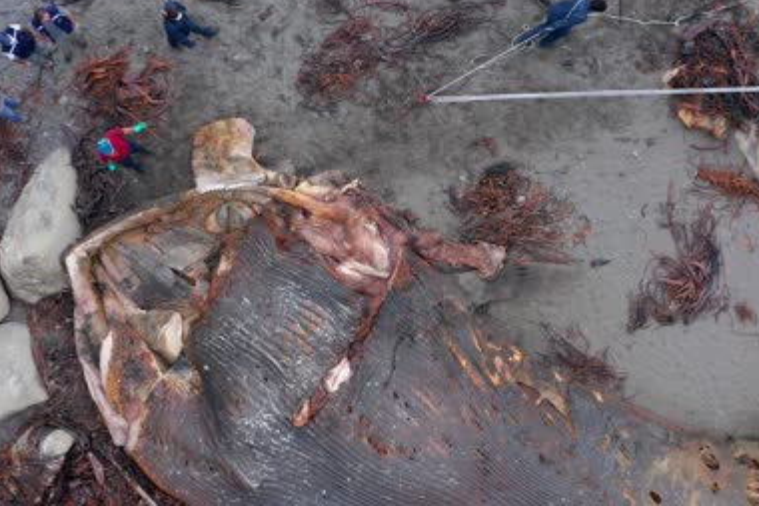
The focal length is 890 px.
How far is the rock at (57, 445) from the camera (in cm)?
804.7
